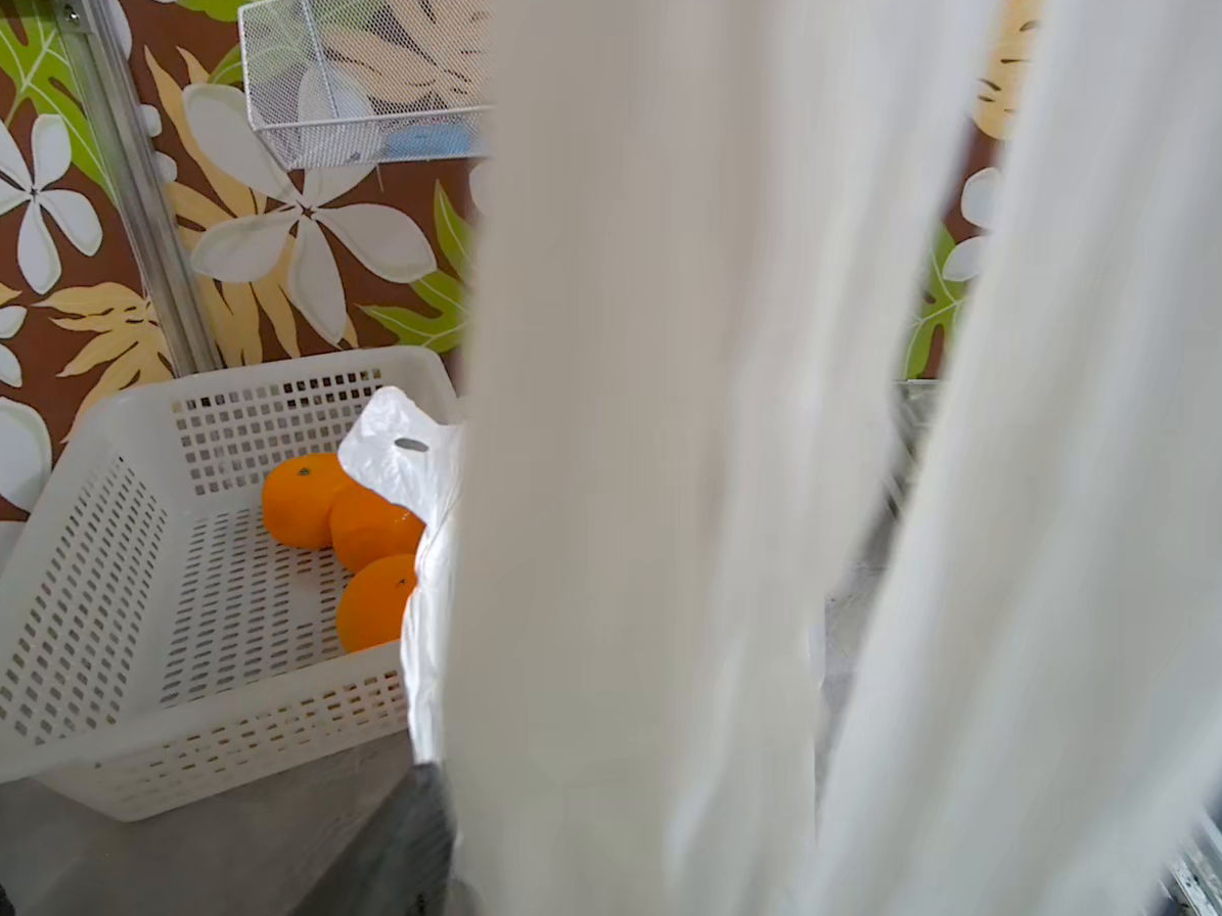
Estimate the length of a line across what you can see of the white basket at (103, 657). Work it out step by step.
Actual size ~ 32.7 cm
Opposite edges: (152, 815), (222, 371)
Size in pixels = sqrt((222 - 152)**2 + (815 - 371)**2) = 449 px
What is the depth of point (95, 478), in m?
0.488
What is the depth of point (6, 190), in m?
0.553
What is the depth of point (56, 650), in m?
0.386
